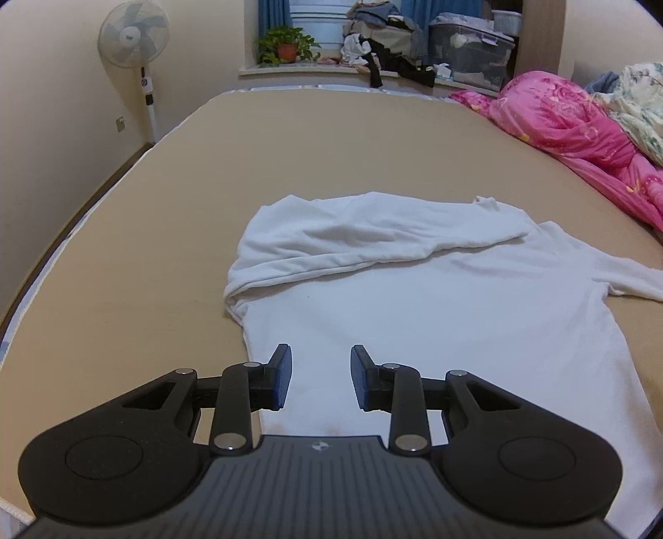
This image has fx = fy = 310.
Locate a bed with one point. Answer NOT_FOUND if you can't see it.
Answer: (331, 140)
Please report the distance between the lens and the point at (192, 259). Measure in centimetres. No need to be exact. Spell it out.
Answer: Thirty-eight centimetres
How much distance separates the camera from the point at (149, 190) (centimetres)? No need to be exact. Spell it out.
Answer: Fifty-four centimetres
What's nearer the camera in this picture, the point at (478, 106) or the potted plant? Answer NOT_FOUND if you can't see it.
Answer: The point at (478, 106)
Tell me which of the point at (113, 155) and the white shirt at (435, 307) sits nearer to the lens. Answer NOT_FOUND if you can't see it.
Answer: The white shirt at (435, 307)
